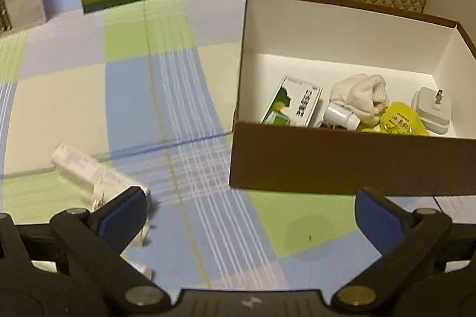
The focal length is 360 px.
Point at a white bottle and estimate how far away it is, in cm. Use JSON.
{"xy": [341, 115], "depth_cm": 46.7}
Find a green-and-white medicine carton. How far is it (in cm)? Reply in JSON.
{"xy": [294, 101], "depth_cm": 46.7}
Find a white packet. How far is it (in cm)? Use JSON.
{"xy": [90, 170], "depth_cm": 35.8}
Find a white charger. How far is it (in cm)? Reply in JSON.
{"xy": [431, 105], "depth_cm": 49.0}
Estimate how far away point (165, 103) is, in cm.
48.3
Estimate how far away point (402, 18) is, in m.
0.51
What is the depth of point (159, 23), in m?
0.60
